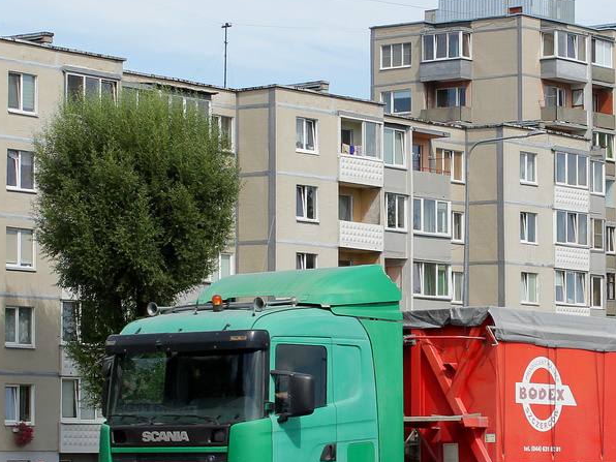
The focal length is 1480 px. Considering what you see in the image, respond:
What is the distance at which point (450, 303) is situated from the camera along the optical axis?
67759mm

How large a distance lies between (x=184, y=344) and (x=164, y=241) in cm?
3241

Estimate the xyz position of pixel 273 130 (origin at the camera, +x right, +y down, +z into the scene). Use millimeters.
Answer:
(-1412, -4123, 61369)

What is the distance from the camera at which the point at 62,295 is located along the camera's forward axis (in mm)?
55399

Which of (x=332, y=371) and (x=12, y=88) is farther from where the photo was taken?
(x=12, y=88)

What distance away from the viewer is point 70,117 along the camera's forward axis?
159 ft

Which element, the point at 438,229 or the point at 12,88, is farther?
the point at 438,229

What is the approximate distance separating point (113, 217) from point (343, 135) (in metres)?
19.7

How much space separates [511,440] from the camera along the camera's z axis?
17108 mm

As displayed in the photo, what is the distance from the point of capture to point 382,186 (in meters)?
65.1

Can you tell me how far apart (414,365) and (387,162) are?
48656 millimetres

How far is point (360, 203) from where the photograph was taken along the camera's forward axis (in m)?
65.6

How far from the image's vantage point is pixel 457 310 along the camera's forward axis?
57.4 feet

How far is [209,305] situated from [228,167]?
33.1 m

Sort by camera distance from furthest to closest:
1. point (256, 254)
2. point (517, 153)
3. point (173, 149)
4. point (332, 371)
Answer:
point (517, 153) → point (256, 254) → point (173, 149) → point (332, 371)

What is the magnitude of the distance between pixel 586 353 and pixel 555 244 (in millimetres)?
56220

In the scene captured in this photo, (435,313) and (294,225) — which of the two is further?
(294,225)

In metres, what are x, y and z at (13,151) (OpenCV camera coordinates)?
(-10.53, -2.85, 54.33)

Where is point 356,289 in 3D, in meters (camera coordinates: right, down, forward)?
(0.54, 0.66, 16.53)

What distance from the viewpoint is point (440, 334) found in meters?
17.6

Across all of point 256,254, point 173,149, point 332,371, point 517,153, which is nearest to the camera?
point 332,371

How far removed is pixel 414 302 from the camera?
6559 cm

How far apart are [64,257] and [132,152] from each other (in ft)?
13.4
